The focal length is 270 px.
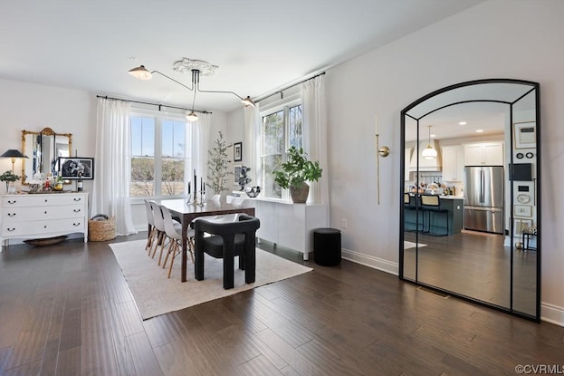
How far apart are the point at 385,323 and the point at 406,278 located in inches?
43.7

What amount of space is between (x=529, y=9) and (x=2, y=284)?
5636 mm

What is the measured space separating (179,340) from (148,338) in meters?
0.23

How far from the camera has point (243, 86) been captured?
16.2 ft

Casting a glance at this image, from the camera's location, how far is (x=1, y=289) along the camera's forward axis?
2734 mm

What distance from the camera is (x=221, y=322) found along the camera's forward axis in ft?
7.12

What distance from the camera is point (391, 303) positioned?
8.25ft

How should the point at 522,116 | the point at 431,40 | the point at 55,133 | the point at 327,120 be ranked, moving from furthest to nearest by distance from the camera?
1. the point at 55,133
2. the point at 327,120
3. the point at 431,40
4. the point at 522,116

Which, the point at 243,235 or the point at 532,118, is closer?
the point at 532,118

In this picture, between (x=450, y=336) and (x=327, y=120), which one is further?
(x=327, y=120)

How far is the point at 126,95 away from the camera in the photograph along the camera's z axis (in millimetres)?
5474

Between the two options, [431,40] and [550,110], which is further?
[431,40]

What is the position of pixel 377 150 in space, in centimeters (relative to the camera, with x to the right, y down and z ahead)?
(121, -47, 343)

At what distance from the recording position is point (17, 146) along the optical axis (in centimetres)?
472

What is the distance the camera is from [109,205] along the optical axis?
531 centimetres

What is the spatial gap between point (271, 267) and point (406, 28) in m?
3.21

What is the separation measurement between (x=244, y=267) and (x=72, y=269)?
2196mm

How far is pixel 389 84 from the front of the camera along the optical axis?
3.35 metres

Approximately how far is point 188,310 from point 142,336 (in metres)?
0.45

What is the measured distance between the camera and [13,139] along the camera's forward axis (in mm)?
4681

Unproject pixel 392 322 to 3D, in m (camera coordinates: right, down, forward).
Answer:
(0.88, 1.07, 2.17)

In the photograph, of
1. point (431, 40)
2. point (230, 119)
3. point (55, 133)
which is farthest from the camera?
point (230, 119)

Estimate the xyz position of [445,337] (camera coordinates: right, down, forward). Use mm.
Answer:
(1175, 1071, 1954)
